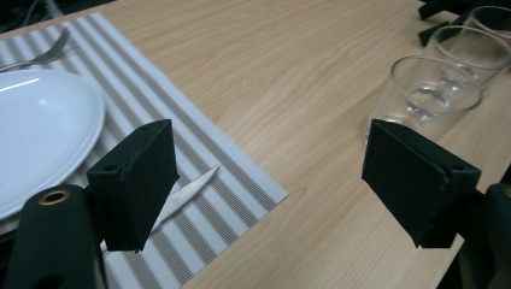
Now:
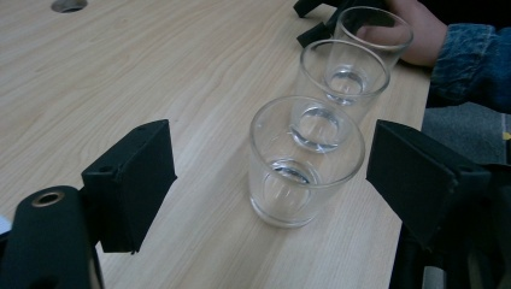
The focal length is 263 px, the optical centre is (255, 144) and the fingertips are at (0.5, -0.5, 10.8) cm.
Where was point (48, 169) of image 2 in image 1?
[220, 87]
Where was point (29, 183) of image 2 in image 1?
[205, 95]
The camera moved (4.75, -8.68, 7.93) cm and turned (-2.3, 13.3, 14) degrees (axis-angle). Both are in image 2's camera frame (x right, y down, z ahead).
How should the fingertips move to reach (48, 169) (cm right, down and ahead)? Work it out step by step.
Same point in image 1: (220, 87)
Lens distortion: small
With the camera's turn undone = (220, 87) rotated by (2.3, -13.3, -14) degrees = (139, 90)
Shift in x = 139 - 48 = 91 px
Pixels from centre = 139 - 255 = -116 px
Depth = (focal length * move right - pixels from centre * move ahead) / shift = (263 * 4.75 - (-116) * 7.93) / 91 = (1249.25 - (-919.88)) / 91 = 2169.13 / 91 = 23.8 cm
Right of the camera ~ -19.0 cm
Down from the camera ~ 2.2 cm
From the fingertips = (right, down, depth) - fingertips = (-19.0, 2.2, 23.8) - (0.5, -0.5, 10.8) = (-19.5, 2.7, 13.0) cm
Would the fingertips close on that exact spot? no
